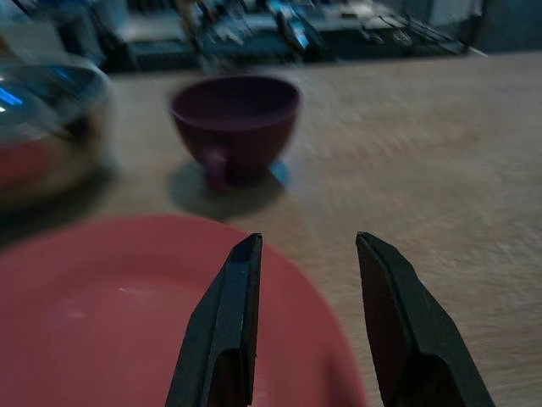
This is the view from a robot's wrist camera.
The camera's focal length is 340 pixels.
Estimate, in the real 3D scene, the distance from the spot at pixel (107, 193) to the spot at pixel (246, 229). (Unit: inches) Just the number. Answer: 4
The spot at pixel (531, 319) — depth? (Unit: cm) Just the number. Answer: 16
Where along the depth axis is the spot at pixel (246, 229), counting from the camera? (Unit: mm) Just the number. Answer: 222
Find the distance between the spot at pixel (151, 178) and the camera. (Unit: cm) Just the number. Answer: 27
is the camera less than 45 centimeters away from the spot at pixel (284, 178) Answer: Yes
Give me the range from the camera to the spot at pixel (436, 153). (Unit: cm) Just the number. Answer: 30
